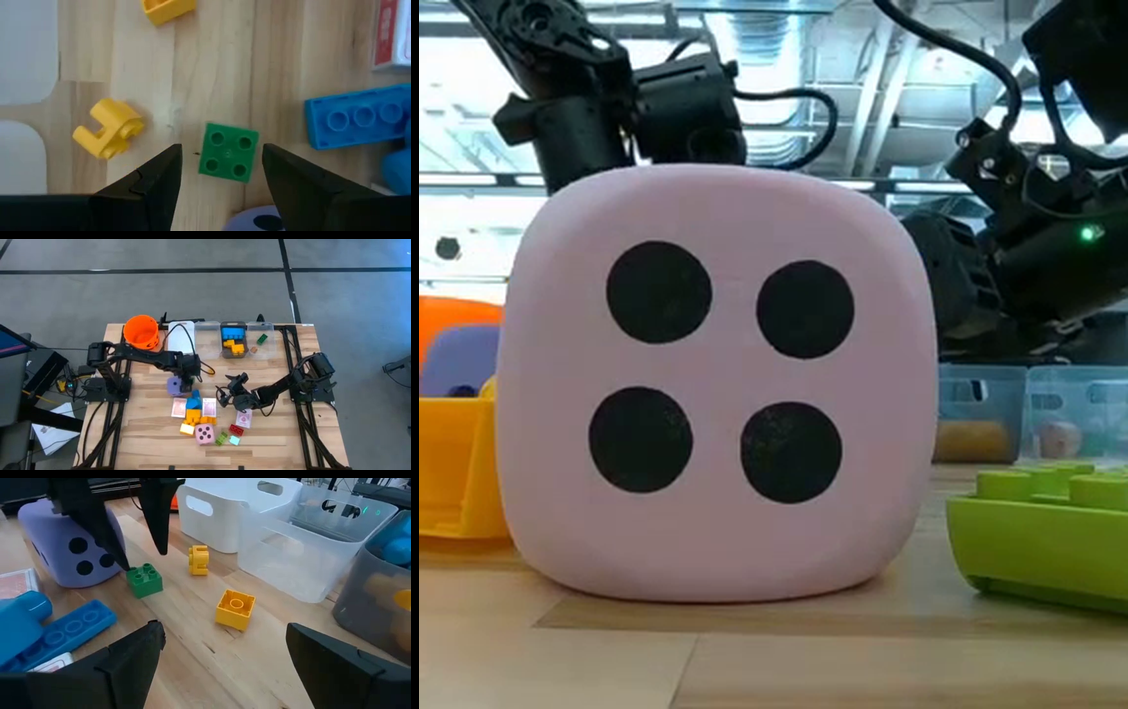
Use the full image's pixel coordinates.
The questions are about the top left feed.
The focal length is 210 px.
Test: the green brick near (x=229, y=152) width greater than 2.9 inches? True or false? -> false
